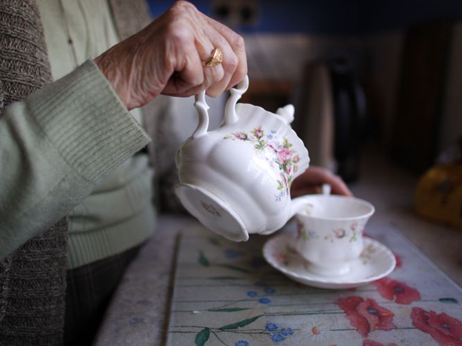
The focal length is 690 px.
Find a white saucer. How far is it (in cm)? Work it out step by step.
Position in the image: (357, 273)
Endpoints: (264, 258), (393, 269)
Size in pixels = √((393 - 264)² + (269 - 258)²) = 129 px
True size ≈ 14.6 cm
Distance = focal length × true size / size in pixels = 690 × 14.6 / 129 = 78.1 cm
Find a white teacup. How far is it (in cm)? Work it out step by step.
Position in the image: (331, 232)
Endpoints: (317, 273), (343, 196)
Size in pixels = √((343 - 317)² + (273 - 196)²) = 81 px
True size ≈ 8.8 cm
Distance = focal length × true size / size in pixels = 690 × 8.8 / 81 = 75.0 cm
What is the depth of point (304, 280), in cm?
72.5
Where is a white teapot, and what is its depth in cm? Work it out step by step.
Position in the image: (241, 169)
Endpoints: (230, 238), (247, 78)
Size in pixels = √((247 - 230)² + (238 - 78)²) = 161 px
True size ≈ 14.8 cm
Distance = focal length × true size / size in pixels = 690 × 14.8 / 161 = 63.4 cm
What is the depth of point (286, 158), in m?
0.652
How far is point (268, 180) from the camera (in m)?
0.616
